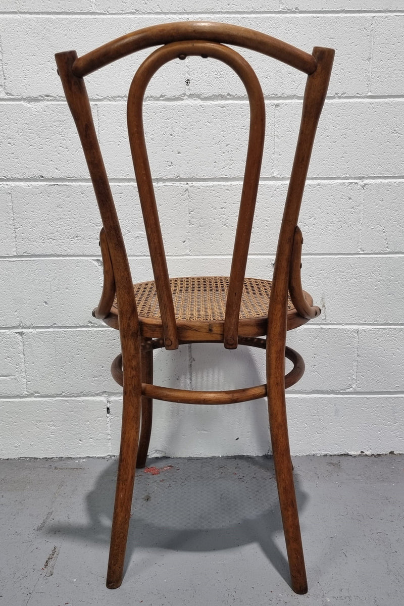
please estimate depth for the point at x=292, y=26
(Unit: feet) Roughly is fine.

About 5 ft

Quick one: the chair backrest nearer the lens than the splayed chair leg located at x=286, y=483? Answer yes or no.

Yes

I want to know how far the woven cane inset is from the camera. (Unit: feet) Roughly is fine.

About 5 ft

What's the z-distance of the curved top rail from the camera? (Unit: feet) Roughly is fine.

About 4 ft

From the camera, how far is the point at x=312, y=444? (Unit: feet) Roughly is fine.

About 6 ft

Find the depth of the point at x=54, y=26. (Unit: feet) Roughly is fine.

About 5 ft

